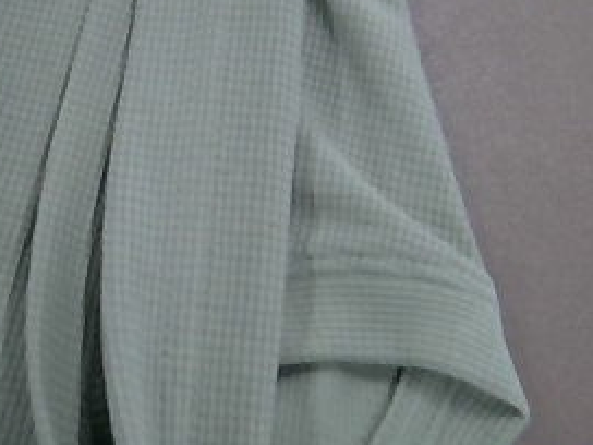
**Question:** Which is closer to where the photo was taken from, the point at [22, 411] or the point at [469, 260]? Reply in plain English.
**Answer:** Between the point at [22, 411] and the point at [469, 260], the one more in the foreground is the point at [22, 411].

**Question:** Along the optical axis, what's the offset from the point at [62, 173] to the point at [445, 31] (centimetres)? Roughly is fine. Reply in plain English.
**Answer:** From the viewpoint, the point at [445, 31] is farther than the point at [62, 173] by approximately 4cm.

**Question:** How far away from the viewer does the point at [557, 258] sit (centimetres)? Roughly is fine. Reply in plain English.
**Answer:** Seen from the camera, the point at [557, 258] lies at a depth of 23cm.

**Question:** Measure the straight-line distance from the point at [62, 173] to the point at [557, 258]. In centimetres, please. Roughly is fine. Reply in plain English.
**Answer:** A straight line from the point at [62, 173] to the point at [557, 258] would be 11cm long.

**Question:** The point at [445, 31] is how far from the point at [83, 175] (centimetres)? Roughly is fine. Reply in plain English.
**Answer:** A straight line from the point at [83, 175] to the point at [445, 31] would be 9cm long.

**Question:** The point at [83, 175] — depth (centimetres)? Roughly is fine. Reply in plain English.
**Answer:** In camera coordinates, the point at [83, 175] has a depth of 21cm.

